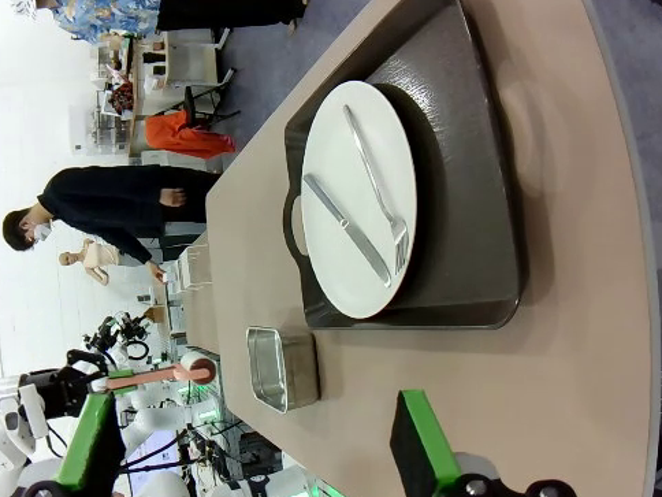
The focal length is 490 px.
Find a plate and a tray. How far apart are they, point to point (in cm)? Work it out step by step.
Plate: at (348, 278), depth ≈ 56.4 cm
Tray: at (420, 54), depth ≈ 41.8 cm
Difference across the image ≈ 21.8 cm
Depth difference = 56.4 - 41.8 = 14.6 cm
Distance = sqrt(difference across the image^2 + depth difference^2) = sqrt(21.8^2 + 14.6^2) = 26.2 cm
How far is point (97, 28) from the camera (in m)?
2.262
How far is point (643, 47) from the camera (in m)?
0.851
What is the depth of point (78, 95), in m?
4.367
